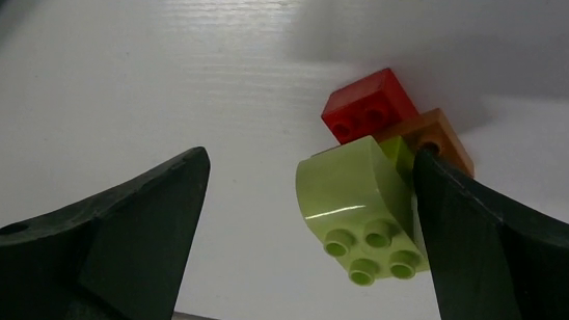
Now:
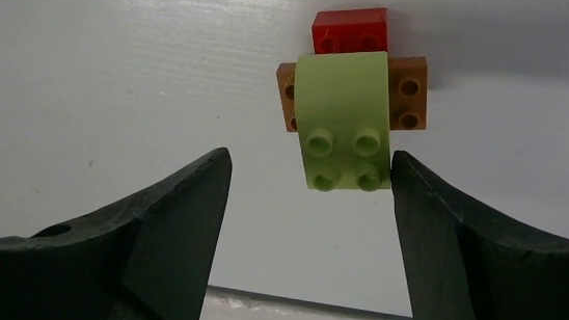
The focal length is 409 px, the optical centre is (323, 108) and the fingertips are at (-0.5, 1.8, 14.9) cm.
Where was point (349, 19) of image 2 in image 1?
[353, 95]
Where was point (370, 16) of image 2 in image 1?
[371, 85]
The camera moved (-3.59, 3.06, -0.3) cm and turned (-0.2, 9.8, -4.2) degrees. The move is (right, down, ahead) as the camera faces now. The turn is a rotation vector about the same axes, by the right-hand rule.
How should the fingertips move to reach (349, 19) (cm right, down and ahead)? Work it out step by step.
In image 1: (353, 95)
Lens distortion: small
Without the rotation = (353, 95) rotated by (0.2, -9.8, 4.2) degrees = (284, 93)
Disparity in y = 93 − 19 = 74 px
Pixels from centre = 93 − 108 = -15 px
Depth = (focal length × move down − pixels from centre × move ahead) ÷ disparity = (409 × 3.06 − (-15) × (-0.3)) ÷ 74 = (1251.54 − 4.5) ÷ 74 = 1247.04 ÷ 74 = 16.9 cm
Right of the camera = (x − centre x) × depth ÷ focal length = (349 − 323) × 16.9 ÷ 409 = 1.1 cm
Down from the camera = (y − centre y) × depth ÷ focal length = (19 − 108) × 16.9 ÷ 409 = -3.7 cm
Offset = (right, down, depth) − fingertips = (1.1, -3.7, 16.9) − (-0.5, 1.8, 14.9) = (1.6, -5.5, 2.0) cm
If I closed now, would that point be between the fingertips? no
